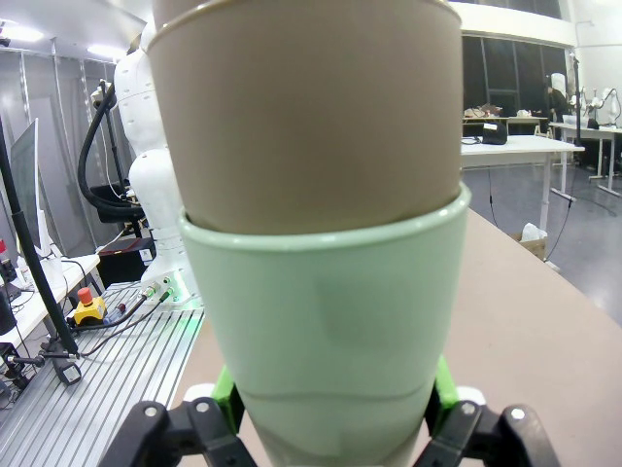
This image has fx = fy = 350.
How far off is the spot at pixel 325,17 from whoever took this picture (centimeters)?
4.7 cm
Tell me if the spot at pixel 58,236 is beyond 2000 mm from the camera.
yes
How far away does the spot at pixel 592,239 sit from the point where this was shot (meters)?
2.345 m
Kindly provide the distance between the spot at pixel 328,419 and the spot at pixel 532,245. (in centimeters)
245.8 cm
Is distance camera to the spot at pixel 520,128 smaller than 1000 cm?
yes
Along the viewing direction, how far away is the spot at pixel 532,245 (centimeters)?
203.6 cm
